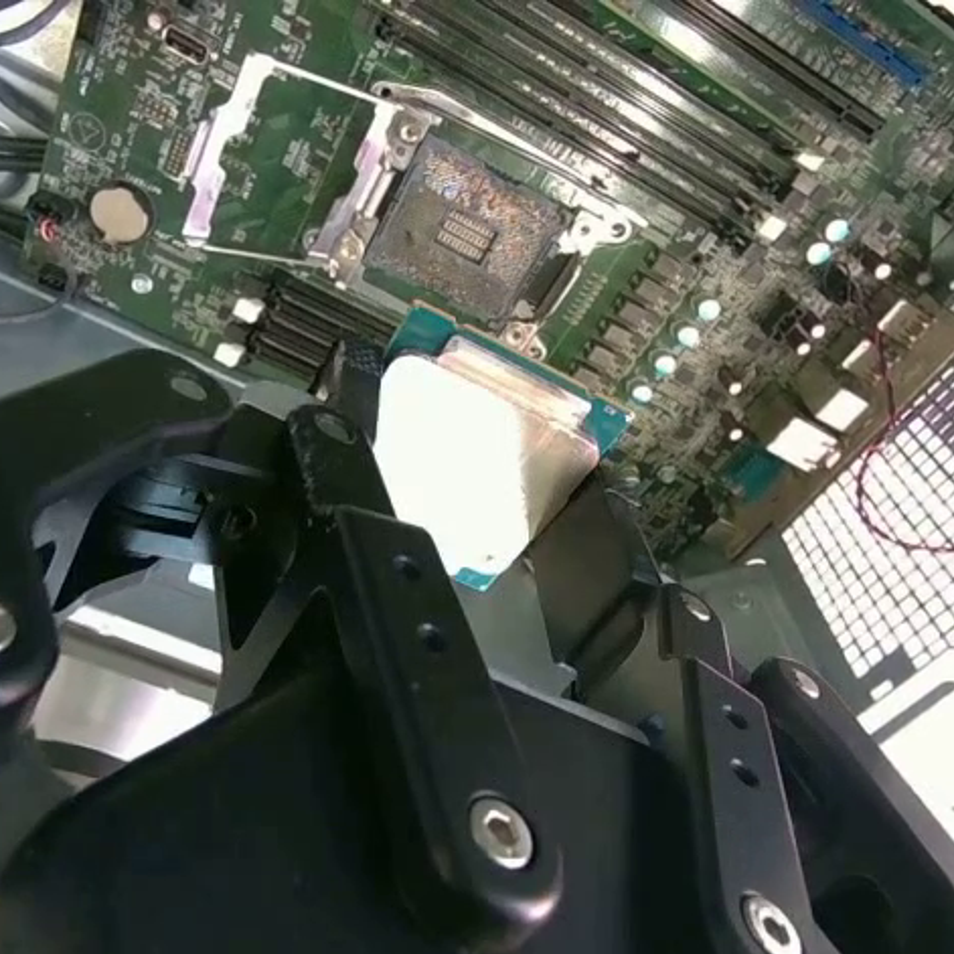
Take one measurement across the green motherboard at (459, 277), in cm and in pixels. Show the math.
Physical span ≈ 32.2 cm
Edge pixels: (39, 277), (930, 277)
Span in the image = 930 - 39 = 891 px
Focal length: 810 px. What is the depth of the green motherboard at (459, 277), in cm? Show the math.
Depth = focal length × physical span / span in the image = 810 × 32.2 / 891 = 29.3 cm
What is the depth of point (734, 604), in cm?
29.9
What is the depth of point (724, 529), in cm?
33.5
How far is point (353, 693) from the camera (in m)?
0.07
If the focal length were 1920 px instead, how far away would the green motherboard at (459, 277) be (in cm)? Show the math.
Depth = focal length × physical span / span in the image = 1920 × 32.2 / 891 = 69.4 cm
